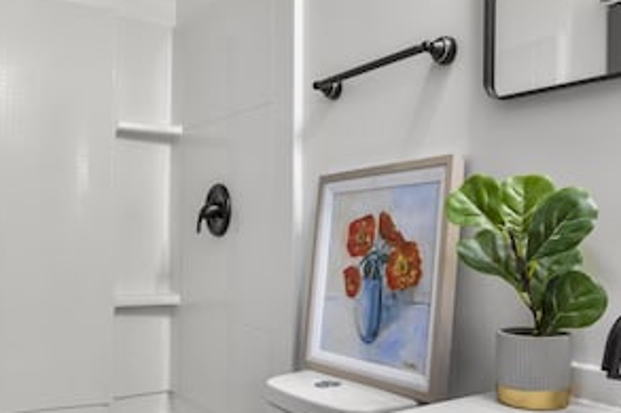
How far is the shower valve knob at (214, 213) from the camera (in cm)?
202.3
